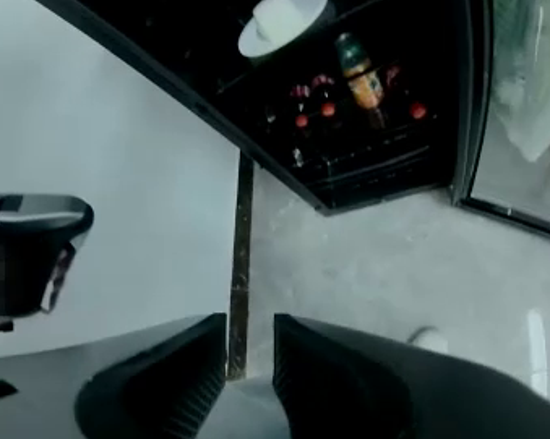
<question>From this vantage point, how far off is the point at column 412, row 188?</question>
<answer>From the lens, the point at column 412, row 188 is about 23.5 inches away.</answer>
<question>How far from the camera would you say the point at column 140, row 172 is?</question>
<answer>The picture puts the point at column 140, row 172 at a depth of 22.5 inches.</answer>
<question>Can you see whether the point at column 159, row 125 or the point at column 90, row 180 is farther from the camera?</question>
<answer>From the camera's viewpoint, the farther of the point at column 159, row 125 and the point at column 90, row 180 is the point at column 159, row 125.</answer>
